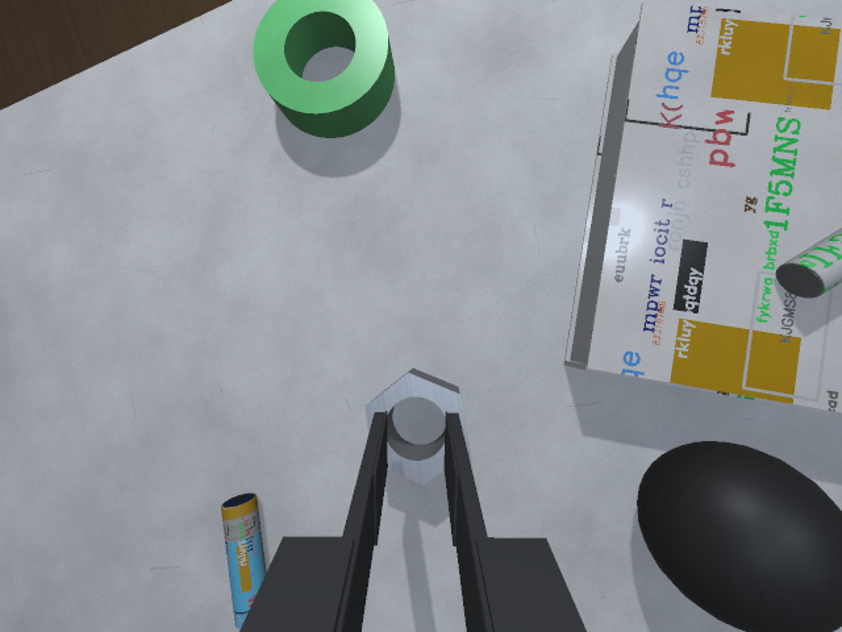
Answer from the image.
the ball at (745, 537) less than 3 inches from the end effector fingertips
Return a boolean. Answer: false
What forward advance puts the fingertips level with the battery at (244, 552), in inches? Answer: about 0.5 inches
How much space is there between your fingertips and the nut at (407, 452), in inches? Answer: about 1.0 inches
